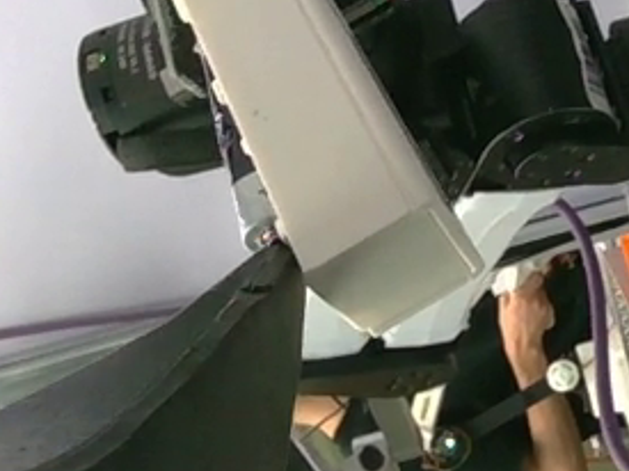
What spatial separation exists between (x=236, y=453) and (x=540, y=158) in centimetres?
31.8

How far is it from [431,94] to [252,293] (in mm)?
294

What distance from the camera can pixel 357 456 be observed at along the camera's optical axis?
2.867 feet

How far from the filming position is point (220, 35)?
174 mm

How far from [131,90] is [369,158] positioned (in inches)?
8.90

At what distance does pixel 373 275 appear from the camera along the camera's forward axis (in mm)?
155

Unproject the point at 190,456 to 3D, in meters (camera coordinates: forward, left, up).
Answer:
(0.096, 0.011, -0.020)

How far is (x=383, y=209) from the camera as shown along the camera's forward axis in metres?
0.15

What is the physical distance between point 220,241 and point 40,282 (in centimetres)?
15.7

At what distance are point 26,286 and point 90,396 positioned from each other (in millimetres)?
831

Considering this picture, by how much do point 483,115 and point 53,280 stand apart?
1.845ft

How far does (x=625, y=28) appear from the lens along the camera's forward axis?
0.43m

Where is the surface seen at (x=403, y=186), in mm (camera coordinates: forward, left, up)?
(152, -14, 8)

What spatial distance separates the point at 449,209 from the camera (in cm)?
15.4

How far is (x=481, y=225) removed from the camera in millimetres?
487

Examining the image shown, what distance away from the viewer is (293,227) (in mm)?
157

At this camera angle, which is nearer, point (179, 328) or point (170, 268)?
point (179, 328)

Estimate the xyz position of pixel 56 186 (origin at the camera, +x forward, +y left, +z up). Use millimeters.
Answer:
(841, 202, 42)

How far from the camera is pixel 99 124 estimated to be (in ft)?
1.22
